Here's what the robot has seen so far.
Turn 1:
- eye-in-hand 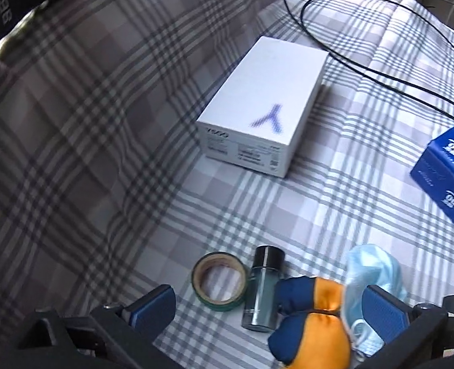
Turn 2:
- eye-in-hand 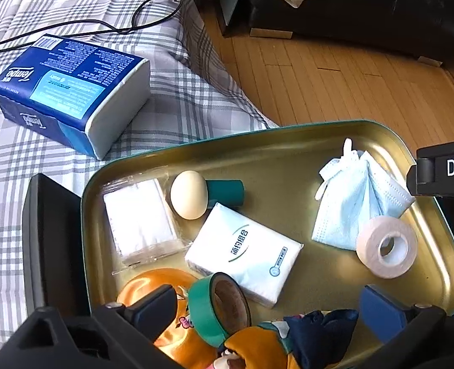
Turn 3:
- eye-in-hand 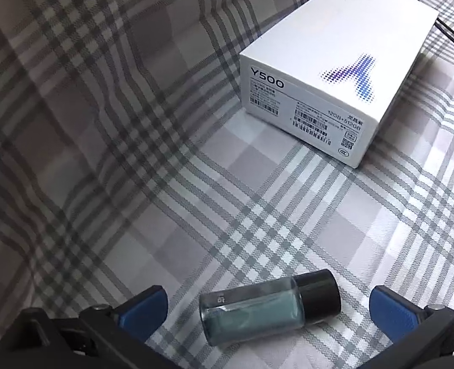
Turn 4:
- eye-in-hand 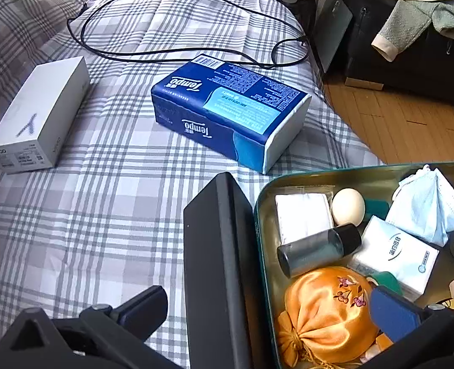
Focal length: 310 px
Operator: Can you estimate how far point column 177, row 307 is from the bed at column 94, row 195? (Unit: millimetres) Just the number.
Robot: 157
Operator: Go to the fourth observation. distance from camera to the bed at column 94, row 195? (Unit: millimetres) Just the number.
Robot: 326
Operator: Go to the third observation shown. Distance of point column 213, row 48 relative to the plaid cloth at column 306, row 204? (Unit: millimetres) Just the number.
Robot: 122
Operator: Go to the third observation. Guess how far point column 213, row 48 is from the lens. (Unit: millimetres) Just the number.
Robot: 203
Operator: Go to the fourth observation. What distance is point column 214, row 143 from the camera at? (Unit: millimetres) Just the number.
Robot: 348
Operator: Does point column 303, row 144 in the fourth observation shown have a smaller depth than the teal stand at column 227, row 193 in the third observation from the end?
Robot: no
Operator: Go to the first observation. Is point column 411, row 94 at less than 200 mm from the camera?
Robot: no
